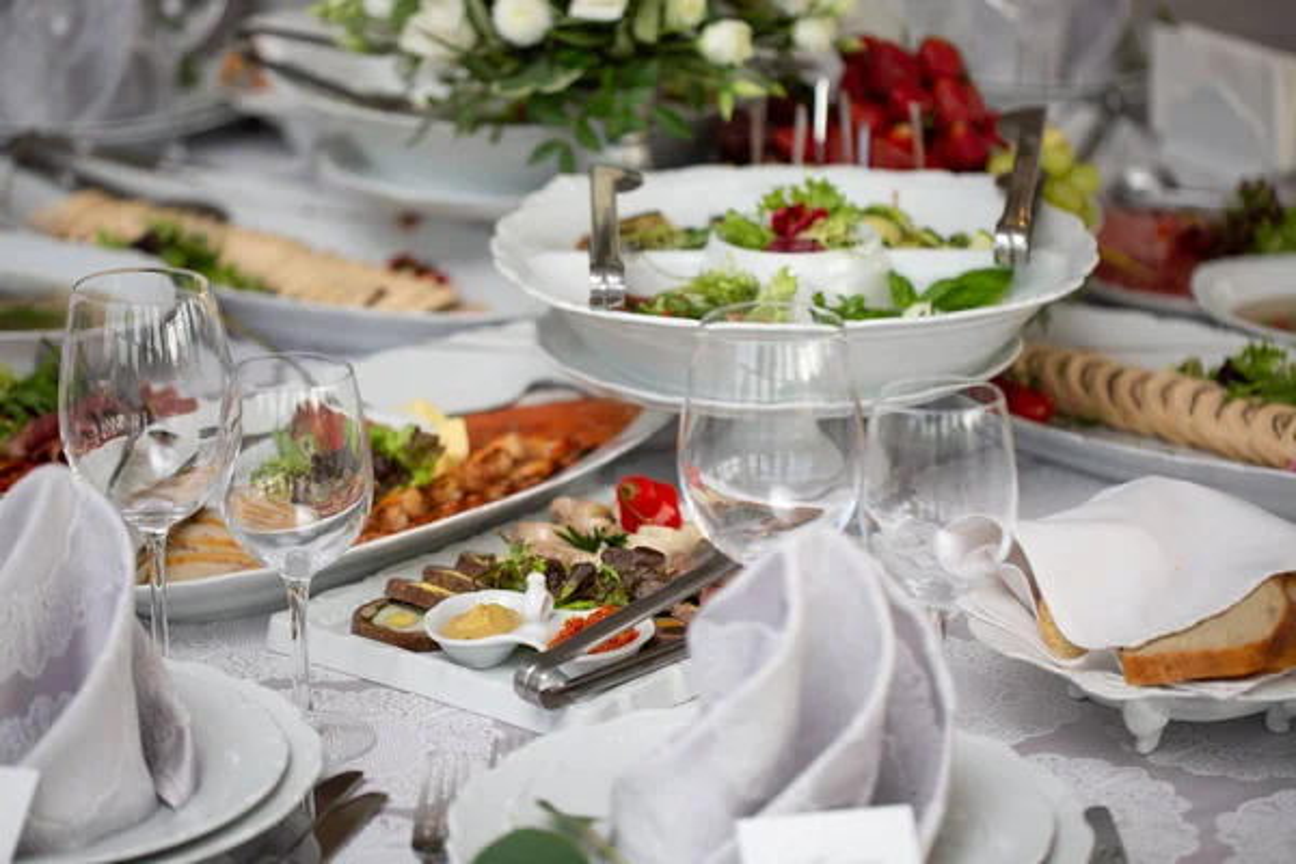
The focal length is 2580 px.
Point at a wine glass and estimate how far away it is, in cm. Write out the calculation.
Location: (303, 493)
Endpoints: (290, 355), (329, 757)
Size in pixels = √((329 - 290)² + (757 - 355)²) = 404 px
Physical size ≈ 18.1 cm
Distance from the camera = focal length · physical size / size in pixels = 2580 · 18.1 / 404 = 115.6 cm
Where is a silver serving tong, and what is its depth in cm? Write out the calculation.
Location: (629, 668)
Endpoints: (528, 700), (737, 567)
Size in pixels = √((737 - 528)² + (700 - 567)²) = 248 px
Physical size ≈ 11.8 cm
Distance from the camera = focal length · physical size / size in pixels = 2580 · 11.8 / 248 = 122.8 cm
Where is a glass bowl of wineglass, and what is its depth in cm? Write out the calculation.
Location: (770, 426)
Endpoints: (757, 558), (780, 303)
Size in pixels = √((780 - 757)² + (558 - 303)²) = 256 px
Physical size ≈ 11.2 cm
Distance from the camera = focal length · physical size / size in pixels = 2580 · 11.2 / 256 = 112.9 cm
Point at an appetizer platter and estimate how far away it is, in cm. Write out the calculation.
Location: (804, 258)
Endpoints: (497, 262), (1089, 266)
Size in pixels = √((1089 - 497)² + (266 - 262)²) = 592 px
Physical size ≈ 34.9 cm
Distance from the camera = focal length · physical size / size in pixels = 2580 · 34.9 / 592 = 152.1 cm
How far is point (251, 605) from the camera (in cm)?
134.7
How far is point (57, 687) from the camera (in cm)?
108.0
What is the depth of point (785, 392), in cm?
111.3
